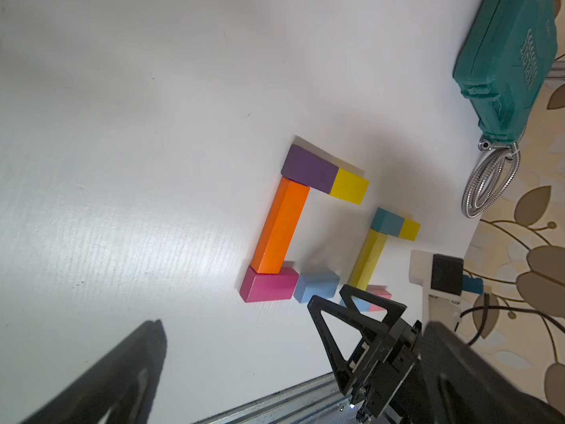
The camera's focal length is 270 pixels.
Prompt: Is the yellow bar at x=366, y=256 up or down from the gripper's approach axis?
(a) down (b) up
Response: (a)

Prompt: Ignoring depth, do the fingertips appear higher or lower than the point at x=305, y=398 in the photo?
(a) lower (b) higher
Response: (b)

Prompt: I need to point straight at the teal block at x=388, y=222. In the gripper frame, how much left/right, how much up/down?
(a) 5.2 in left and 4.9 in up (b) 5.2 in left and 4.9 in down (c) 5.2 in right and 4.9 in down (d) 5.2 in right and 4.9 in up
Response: (c)

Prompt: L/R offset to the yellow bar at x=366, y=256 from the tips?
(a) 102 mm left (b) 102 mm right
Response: (b)

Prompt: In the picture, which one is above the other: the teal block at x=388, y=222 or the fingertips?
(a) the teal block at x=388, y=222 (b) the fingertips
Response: (a)

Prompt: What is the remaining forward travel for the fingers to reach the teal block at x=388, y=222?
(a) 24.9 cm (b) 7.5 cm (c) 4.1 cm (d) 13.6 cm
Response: (a)

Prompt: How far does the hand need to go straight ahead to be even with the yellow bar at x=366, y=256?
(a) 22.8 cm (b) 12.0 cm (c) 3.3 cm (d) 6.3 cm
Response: (a)

